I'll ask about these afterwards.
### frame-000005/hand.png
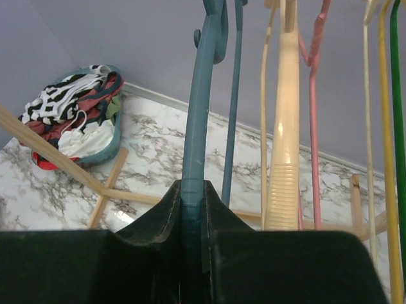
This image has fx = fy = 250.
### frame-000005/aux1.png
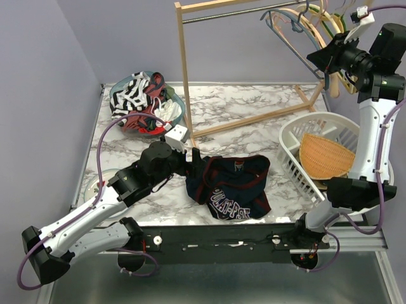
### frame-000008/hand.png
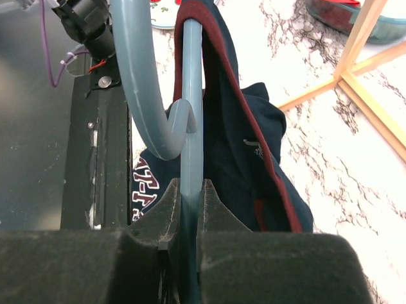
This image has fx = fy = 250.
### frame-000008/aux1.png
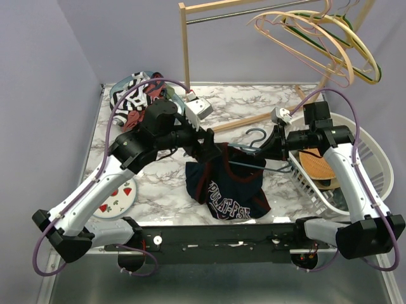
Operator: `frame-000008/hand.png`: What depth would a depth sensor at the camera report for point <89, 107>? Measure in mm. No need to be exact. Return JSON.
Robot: {"result_mm": 522}
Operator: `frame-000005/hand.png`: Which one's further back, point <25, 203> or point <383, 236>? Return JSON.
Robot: {"result": "point <25, 203>"}
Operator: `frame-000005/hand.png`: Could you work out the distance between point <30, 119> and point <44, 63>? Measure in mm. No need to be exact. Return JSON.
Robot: {"result_mm": 314}
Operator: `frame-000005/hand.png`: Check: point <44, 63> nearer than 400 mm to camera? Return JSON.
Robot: {"result": false}
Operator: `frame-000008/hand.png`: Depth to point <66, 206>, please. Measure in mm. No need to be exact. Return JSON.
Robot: {"result_mm": 447}
